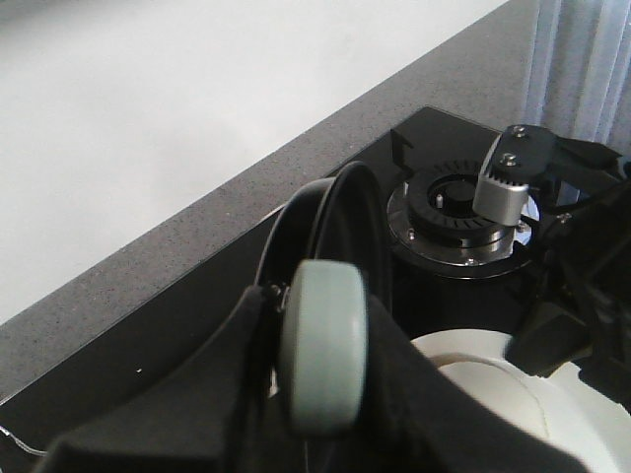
Input: Which one is closer to the lens, the point at 445,317 or the point at 435,201, in this image?
[1] the point at 445,317 [2] the point at 435,201
Output: [1]
Input: Which is closer to where the photo was taken from, the point at 199,199 or the point at 104,178?
[1] the point at 104,178 [2] the point at 199,199
Output: [1]
Input: Say which is more distant from the camera: the point at 452,81 or the point at 354,227.
[1] the point at 452,81 [2] the point at 354,227
Output: [1]
